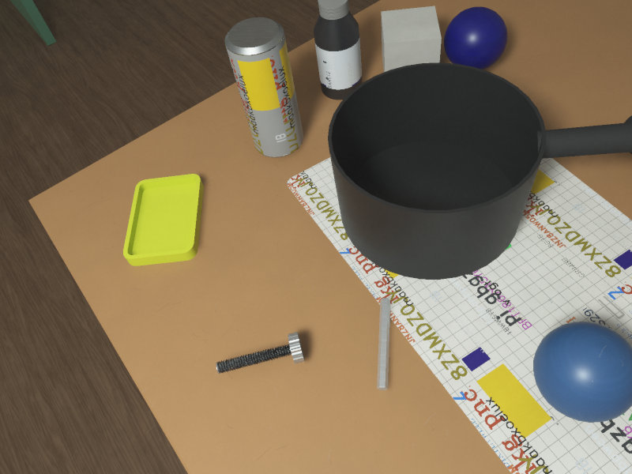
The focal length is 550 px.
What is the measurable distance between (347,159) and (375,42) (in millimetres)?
232

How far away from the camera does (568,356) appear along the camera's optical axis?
1.153 ft

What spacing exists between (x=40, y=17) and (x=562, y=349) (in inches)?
76.77

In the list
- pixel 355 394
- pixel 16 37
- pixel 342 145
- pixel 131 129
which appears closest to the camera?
pixel 355 394

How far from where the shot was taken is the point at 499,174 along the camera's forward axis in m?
0.519

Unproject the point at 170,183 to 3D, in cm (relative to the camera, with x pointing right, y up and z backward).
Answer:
(-15.0, 5.5, -56.2)

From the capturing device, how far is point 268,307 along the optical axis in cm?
47.0

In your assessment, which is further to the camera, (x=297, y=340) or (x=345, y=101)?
(x=345, y=101)

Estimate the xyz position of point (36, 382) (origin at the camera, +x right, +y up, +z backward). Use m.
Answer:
(-0.575, -0.300, -1.126)

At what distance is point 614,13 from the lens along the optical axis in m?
0.647

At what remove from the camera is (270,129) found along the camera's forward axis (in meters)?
0.536

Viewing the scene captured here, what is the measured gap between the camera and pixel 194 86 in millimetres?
1636

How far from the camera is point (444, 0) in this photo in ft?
2.306

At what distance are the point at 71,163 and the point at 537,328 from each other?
1395 millimetres

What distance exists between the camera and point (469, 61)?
1.905 feet

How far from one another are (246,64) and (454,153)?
0.219 m

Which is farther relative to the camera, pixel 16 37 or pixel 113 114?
pixel 16 37
